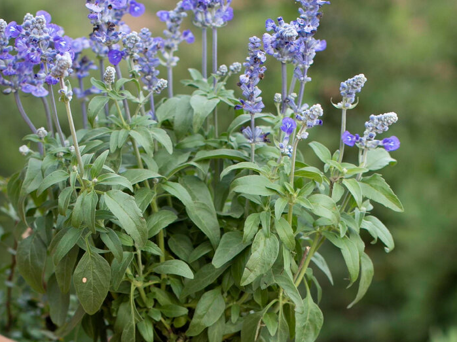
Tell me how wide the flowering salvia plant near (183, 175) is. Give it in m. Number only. 0.280
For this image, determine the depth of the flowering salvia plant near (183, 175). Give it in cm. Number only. 72.6
